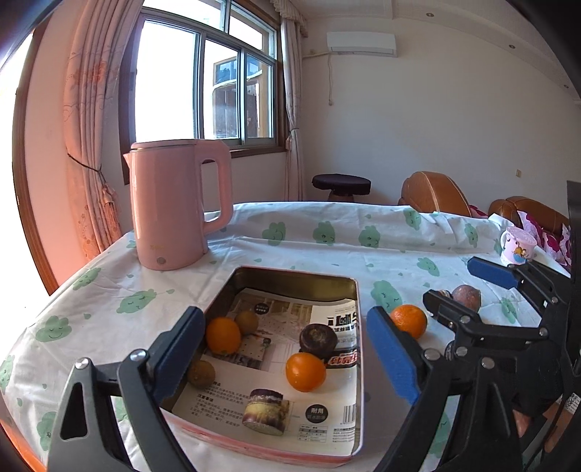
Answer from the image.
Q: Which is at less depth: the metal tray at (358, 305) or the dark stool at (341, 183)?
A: The metal tray.
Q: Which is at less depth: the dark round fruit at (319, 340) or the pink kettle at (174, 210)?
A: The dark round fruit.
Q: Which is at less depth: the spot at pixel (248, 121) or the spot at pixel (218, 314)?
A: The spot at pixel (218, 314).
